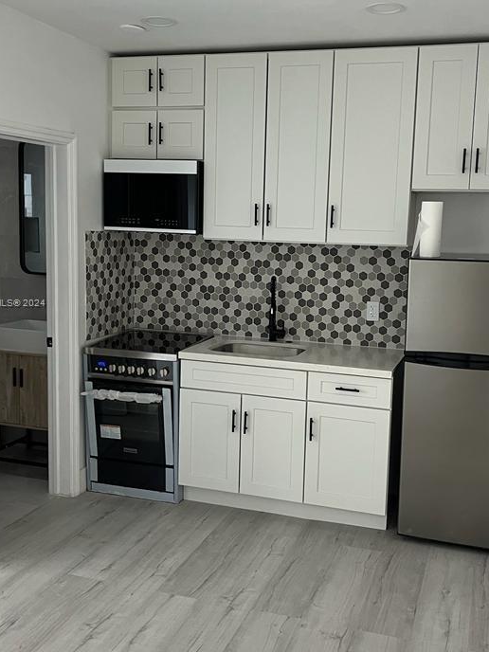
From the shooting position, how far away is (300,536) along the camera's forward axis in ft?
13.1

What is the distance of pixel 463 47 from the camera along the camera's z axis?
12.4 feet

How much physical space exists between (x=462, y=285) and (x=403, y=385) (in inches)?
26.1

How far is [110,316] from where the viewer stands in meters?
4.79

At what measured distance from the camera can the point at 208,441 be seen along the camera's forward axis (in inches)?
169

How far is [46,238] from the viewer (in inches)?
170

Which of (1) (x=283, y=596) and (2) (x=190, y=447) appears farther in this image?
(2) (x=190, y=447)

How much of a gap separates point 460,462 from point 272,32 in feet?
7.82

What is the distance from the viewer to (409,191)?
157 inches

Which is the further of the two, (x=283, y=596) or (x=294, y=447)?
(x=294, y=447)

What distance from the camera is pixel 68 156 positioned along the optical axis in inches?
166

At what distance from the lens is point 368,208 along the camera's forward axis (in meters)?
4.08

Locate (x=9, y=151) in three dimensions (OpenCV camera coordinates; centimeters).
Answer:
(-157, -117, 508)

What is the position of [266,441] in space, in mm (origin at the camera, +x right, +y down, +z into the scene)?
(123, 630, 4187)

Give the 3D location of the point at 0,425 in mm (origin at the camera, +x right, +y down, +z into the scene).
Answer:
(-1657, 677, 5234)

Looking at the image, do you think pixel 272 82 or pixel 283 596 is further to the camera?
pixel 272 82

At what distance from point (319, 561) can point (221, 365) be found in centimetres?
116

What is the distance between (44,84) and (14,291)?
1745 mm

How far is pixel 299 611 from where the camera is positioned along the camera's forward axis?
10.7ft

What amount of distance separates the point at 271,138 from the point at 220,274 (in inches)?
39.1

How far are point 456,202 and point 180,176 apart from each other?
1584 mm
